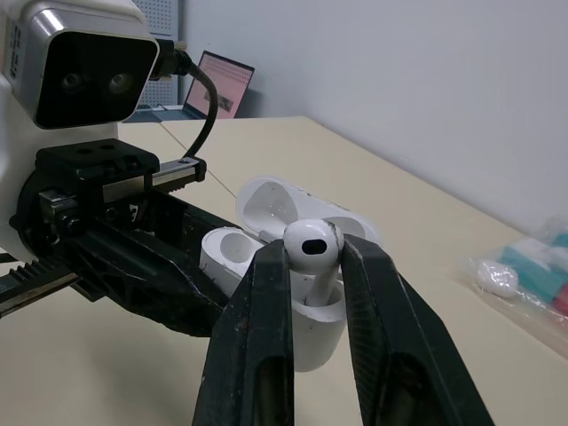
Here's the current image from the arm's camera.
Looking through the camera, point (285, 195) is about 13.5 cm away.
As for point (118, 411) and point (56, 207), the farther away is point (118, 411).
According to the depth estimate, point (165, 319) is 10.2 cm from the camera.
